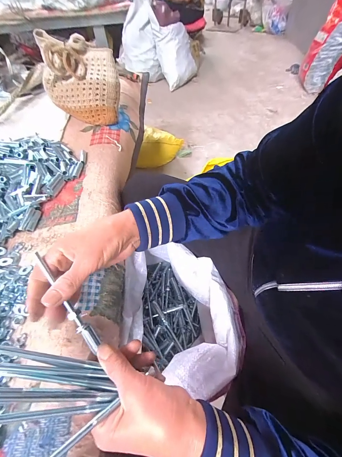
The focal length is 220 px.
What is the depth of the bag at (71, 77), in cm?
54.5
